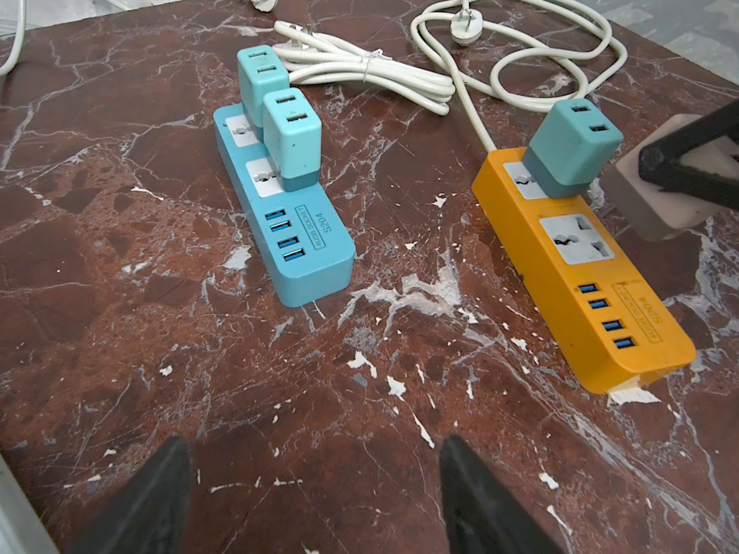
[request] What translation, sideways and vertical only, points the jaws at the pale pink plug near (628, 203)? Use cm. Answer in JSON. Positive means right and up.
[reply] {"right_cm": 16.4, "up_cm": 1.6}
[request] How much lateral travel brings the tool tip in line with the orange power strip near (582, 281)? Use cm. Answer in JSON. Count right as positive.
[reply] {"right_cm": 15.6}
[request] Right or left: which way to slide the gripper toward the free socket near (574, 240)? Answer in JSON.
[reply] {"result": "right"}
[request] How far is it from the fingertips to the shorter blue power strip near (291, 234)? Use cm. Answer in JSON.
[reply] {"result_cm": 14.5}
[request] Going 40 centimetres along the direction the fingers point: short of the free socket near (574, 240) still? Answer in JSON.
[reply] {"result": false}
